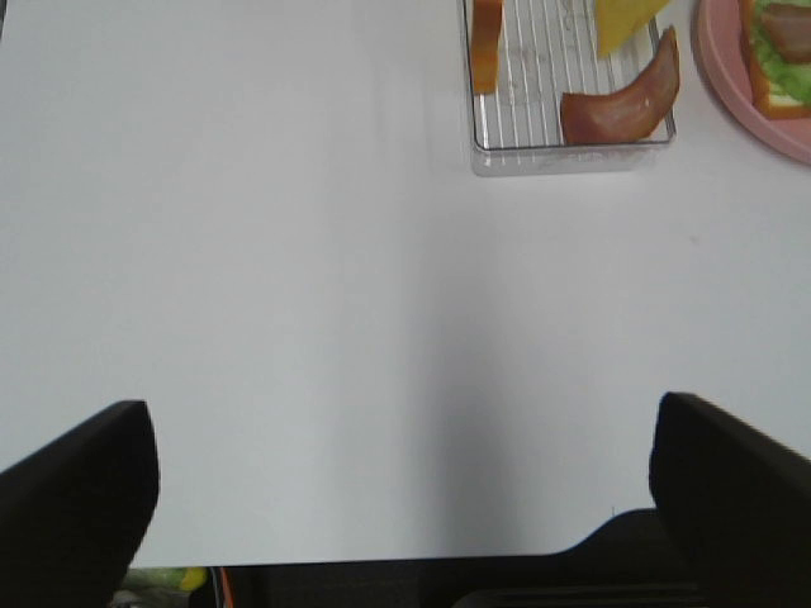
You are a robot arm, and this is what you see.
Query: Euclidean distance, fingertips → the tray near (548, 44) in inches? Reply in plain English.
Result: From the end effector fingertips to the tray near (548, 44) it is 16.9in.
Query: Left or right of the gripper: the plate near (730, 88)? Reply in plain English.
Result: To center on the plate, the arm must translate right.
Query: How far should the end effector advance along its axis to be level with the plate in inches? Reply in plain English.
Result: Along where the gripper points, the separation between its tips and the plate is 14.2in.
